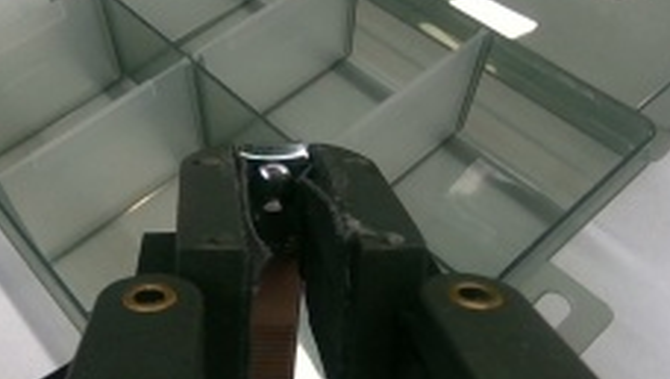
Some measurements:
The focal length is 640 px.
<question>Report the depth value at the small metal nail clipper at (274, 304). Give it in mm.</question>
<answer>roughly 100 mm</answer>
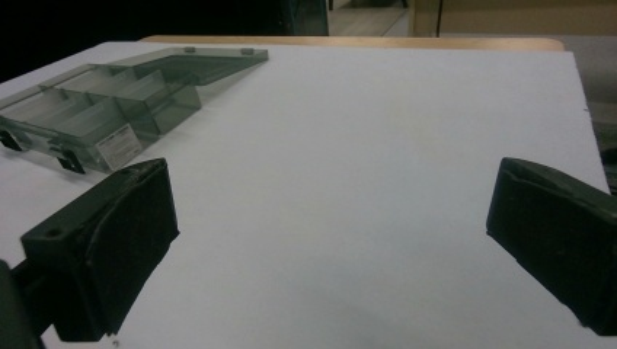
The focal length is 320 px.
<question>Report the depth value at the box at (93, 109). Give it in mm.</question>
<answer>roughly 297 mm</answer>
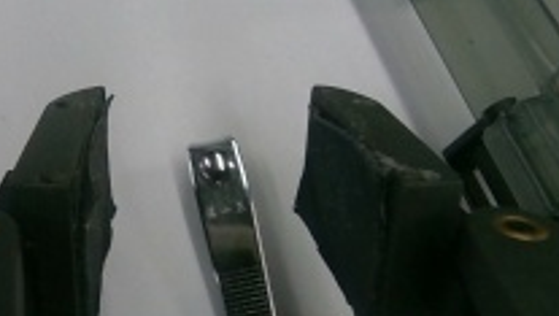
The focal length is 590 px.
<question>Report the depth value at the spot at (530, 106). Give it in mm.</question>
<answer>roughly 116 mm</answer>
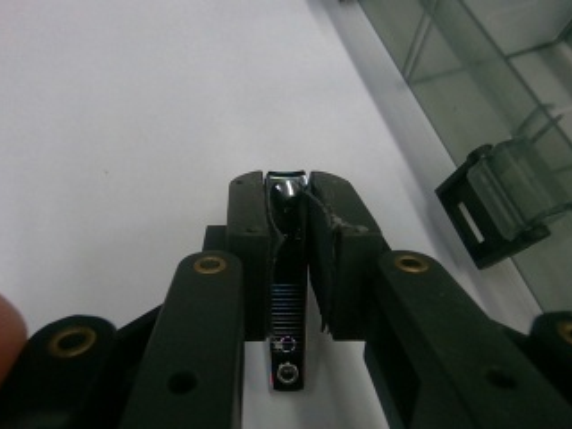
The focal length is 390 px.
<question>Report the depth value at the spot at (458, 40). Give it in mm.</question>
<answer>roughly 105 mm</answer>
